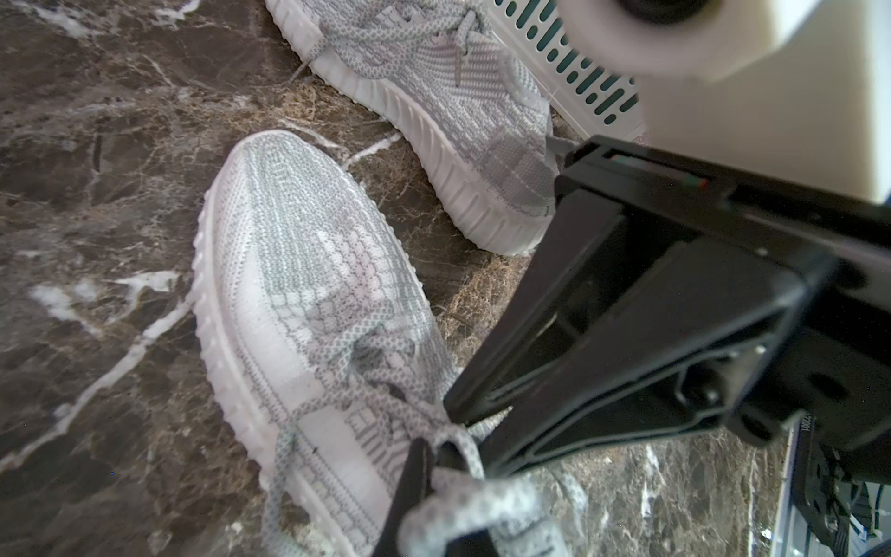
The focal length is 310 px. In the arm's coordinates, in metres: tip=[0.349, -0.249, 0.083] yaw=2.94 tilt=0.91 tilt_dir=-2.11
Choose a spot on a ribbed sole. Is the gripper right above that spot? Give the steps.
Ribbed sole: at (506, 233)
Going straight down, the gripper lands at: (380, 436)
Error right in the image ≈ 0.061 m
Error up in the image ≈ 0.103 m
Image right, in the arm's axes = (cos(yaw), sin(yaw)) = (cos(2.94), sin(2.94)) = (-0.980, 0.200)
Image up, in the arm's axes = (-sin(yaw), cos(yaw)) = (-0.200, -0.980)
Move = error right × image right + error up × image up = 0.061 × (-0.980, 0.200) + 0.103 × (-0.200, -0.980) = (-0.080, -0.089) m
Target = tip + move = (0.349, -0.249) + (-0.080, -0.089) = (0.269, -0.338) m
Distance to move = √((-0.080)² + (-0.089)²) = 0.120 m
Lined up (within 0.02 m)? 0.120 ≥ 0.02, so no
